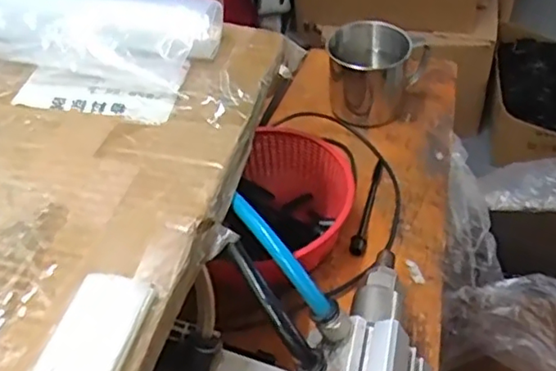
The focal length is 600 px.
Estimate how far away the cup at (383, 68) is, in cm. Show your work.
Edges: (373, 20), (373, 126)
Physical size ≈ 9.5 cm
Apparent size = 126 − 20 = 106 px
Depth = focal length × physical size / apparent size = 600 × 9.5 / 106 = 53.8 cm
